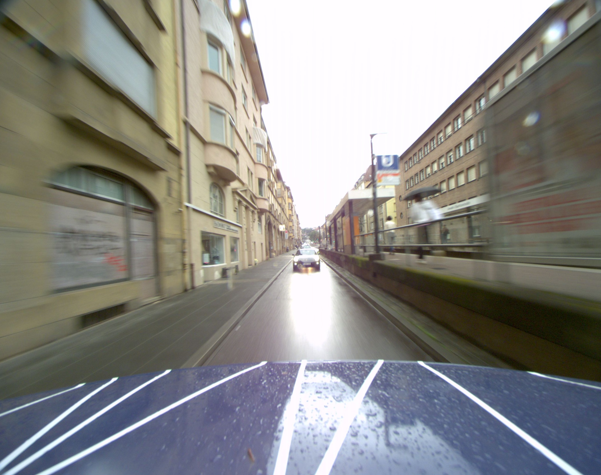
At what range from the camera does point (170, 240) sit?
7.25m

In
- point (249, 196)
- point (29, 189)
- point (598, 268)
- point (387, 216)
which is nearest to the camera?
point (598, 268)

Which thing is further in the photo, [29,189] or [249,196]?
[249,196]

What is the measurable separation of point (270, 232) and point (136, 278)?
23.3 metres

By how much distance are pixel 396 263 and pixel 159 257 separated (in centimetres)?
730

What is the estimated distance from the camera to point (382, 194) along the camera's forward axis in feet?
33.0

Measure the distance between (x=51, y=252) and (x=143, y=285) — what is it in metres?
2.40

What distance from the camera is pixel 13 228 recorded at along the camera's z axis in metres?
3.42

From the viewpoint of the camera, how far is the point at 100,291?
4906 millimetres

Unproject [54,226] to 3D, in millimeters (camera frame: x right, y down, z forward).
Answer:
(-4402, -197, 4153)

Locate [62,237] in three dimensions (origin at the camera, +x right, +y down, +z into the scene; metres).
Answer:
(-4.40, 0.01, 4.28)

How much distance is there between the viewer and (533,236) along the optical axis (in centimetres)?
213

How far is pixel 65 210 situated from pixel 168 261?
9.81 ft

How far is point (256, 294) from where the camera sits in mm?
7393

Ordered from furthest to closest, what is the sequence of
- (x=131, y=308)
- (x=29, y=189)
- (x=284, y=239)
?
(x=284, y=239)
(x=131, y=308)
(x=29, y=189)

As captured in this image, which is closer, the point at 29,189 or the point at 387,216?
the point at 29,189

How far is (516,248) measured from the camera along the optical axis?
2302mm

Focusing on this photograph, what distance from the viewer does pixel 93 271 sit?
15.8 ft

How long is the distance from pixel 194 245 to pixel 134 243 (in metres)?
2.68

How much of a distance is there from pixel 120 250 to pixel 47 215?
166cm

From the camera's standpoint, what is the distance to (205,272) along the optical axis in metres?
10.3

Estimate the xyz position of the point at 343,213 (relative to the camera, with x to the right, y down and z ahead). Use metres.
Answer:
(2.46, -1.32, 12.95)

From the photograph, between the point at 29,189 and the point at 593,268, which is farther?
the point at 29,189
